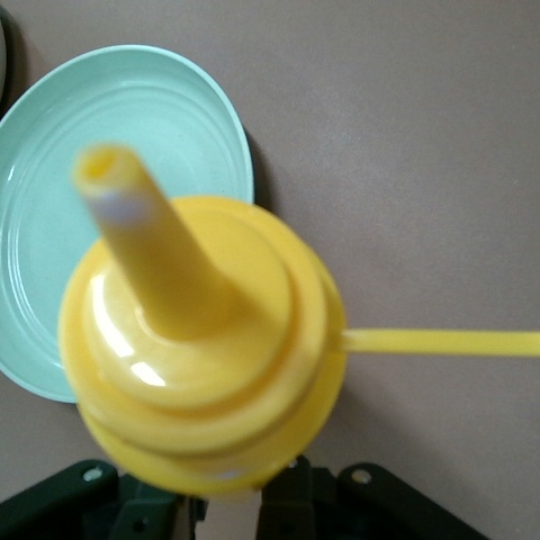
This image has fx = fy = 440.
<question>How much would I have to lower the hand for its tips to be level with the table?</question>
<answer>0.050 meters.</answer>
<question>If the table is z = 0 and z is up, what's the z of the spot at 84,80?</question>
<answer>0.020 meters.</answer>
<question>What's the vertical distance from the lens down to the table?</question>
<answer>0.208 meters.</answer>
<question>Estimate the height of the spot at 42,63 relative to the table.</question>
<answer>0.000 meters.</answer>
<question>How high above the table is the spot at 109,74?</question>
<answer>0.018 meters.</answer>
